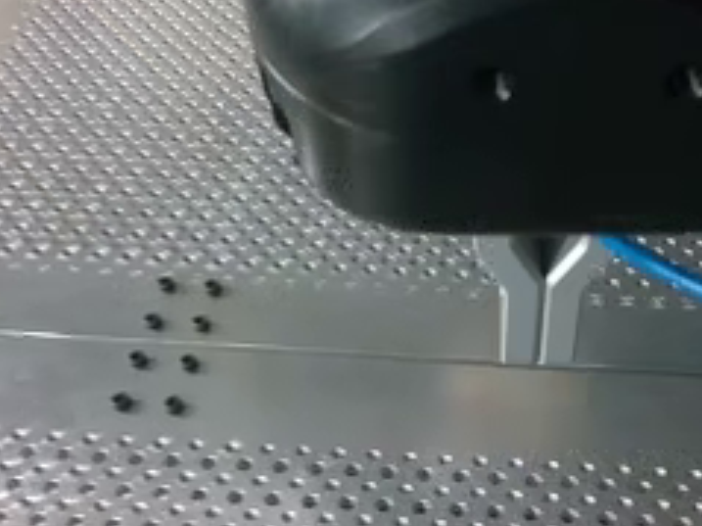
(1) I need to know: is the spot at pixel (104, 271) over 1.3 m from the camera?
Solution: no
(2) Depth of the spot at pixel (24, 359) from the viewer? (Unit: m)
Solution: 0.564 m
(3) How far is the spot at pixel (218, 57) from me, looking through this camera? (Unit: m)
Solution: 0.763 m
